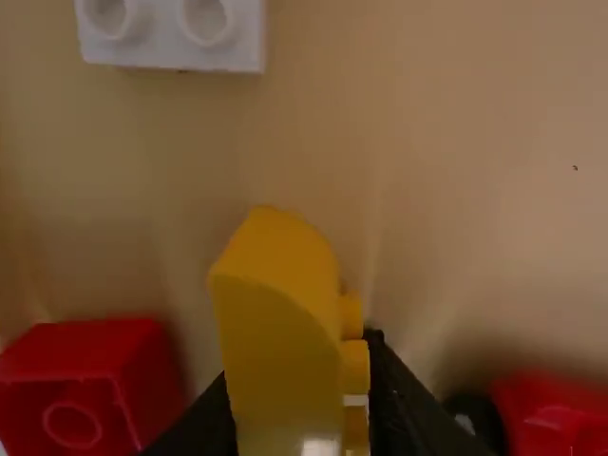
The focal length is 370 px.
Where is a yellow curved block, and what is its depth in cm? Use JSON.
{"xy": [273, 280], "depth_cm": 6.1}
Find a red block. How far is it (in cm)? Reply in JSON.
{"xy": [91, 389], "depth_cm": 8.1}
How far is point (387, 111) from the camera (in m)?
0.075
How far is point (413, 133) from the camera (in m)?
0.076
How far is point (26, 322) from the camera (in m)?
0.094
